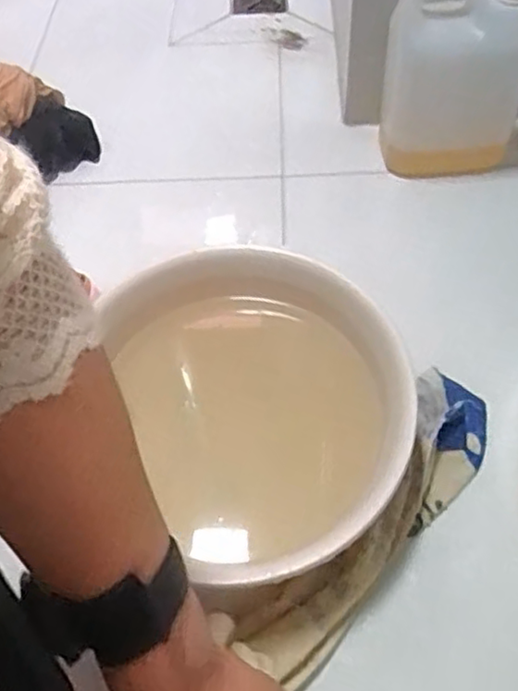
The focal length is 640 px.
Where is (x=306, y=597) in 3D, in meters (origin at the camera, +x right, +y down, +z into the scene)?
(0.038, 0.199, 0.531)

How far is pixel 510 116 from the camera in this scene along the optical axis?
0.740 metres

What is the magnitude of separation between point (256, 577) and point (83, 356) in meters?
0.265

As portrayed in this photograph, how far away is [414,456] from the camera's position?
59.0 centimetres

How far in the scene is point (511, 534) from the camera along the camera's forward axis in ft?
1.921

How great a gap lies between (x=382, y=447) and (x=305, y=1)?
0.840 meters

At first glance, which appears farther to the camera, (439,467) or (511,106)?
(511,106)

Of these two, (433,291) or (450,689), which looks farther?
(433,291)

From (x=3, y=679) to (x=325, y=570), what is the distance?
11.54 inches

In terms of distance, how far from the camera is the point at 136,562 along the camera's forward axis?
0.283m

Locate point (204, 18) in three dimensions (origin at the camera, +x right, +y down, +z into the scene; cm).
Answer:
(-9.6, -58.3, 109.7)

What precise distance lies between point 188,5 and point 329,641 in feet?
3.475

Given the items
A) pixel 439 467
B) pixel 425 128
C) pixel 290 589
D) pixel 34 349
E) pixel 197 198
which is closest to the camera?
pixel 34 349

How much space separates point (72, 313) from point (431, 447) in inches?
16.66

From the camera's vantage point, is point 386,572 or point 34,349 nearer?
point 34,349

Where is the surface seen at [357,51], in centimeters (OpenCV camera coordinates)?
(12.9, -38.6, 81.3)

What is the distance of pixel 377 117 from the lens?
831mm

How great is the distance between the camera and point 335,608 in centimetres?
52.4

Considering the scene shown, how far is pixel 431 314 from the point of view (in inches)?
33.56

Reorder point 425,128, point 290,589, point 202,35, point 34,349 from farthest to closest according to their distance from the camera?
1. point 202,35
2. point 425,128
3. point 290,589
4. point 34,349

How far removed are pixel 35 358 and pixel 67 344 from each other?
0.54 inches

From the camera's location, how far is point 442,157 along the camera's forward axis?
0.814 m

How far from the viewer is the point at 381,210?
0.847 metres
